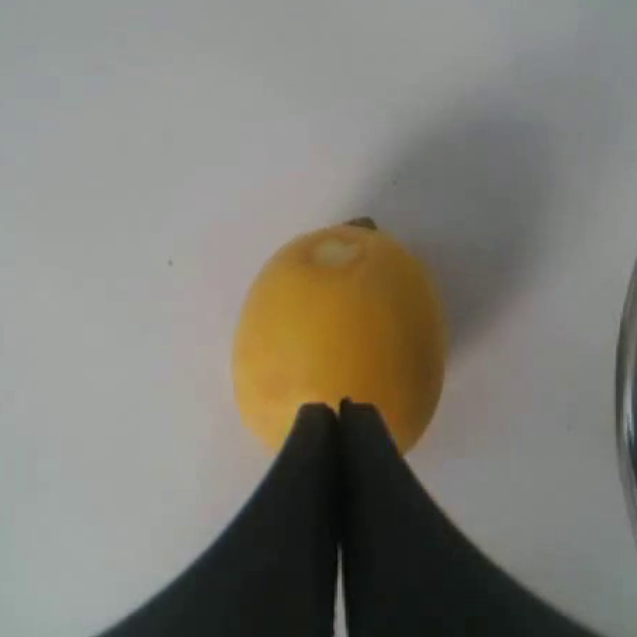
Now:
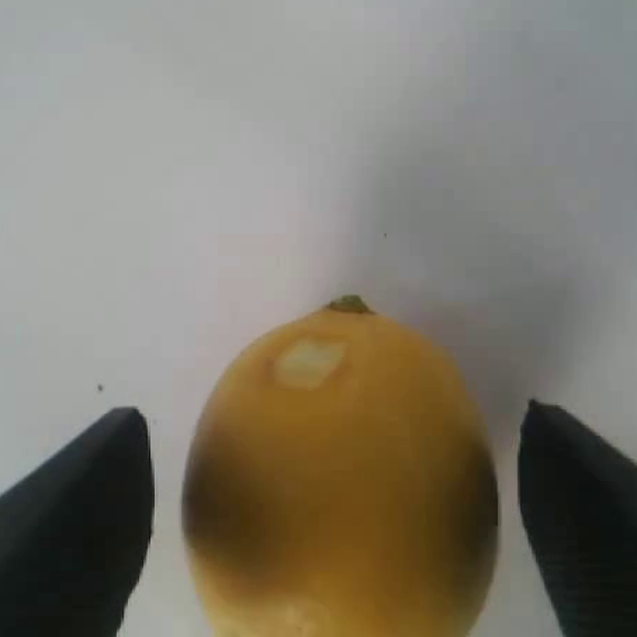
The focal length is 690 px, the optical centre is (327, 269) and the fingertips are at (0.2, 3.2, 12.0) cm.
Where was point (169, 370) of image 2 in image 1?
[211, 255]
